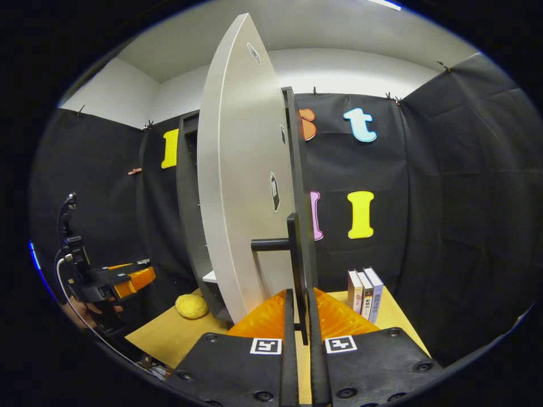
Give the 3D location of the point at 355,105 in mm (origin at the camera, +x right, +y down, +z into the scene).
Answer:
(481, -685, 866)

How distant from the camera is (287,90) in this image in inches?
15.57

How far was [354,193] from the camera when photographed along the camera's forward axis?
88.0cm

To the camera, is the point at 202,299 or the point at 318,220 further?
the point at 318,220

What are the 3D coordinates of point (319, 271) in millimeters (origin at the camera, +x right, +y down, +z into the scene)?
(257, 428, 922)

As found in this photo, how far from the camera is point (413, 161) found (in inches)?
30.09

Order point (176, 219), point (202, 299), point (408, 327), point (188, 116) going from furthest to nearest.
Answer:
point (176, 219) > point (202, 299) > point (188, 116) > point (408, 327)

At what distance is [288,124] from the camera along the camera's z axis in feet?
1.317

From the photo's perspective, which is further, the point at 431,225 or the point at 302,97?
the point at 302,97

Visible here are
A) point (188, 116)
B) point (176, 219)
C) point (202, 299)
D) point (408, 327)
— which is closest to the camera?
point (408, 327)

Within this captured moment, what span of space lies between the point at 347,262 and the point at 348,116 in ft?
3.116

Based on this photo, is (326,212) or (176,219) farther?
(176,219)

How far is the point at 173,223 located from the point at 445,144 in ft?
5.166

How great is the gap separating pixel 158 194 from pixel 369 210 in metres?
1.297

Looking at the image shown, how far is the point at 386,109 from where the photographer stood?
0.831m

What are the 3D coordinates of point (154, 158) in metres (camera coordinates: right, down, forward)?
(-0.842, -0.357, 1.059)

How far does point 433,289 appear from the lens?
1.786 ft

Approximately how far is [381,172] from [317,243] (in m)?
0.570

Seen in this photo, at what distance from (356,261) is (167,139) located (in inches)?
59.63

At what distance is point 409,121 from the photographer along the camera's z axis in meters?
0.738

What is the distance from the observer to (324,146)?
2.935 ft

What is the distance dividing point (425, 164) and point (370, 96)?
605 mm

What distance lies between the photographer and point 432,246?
61.8cm
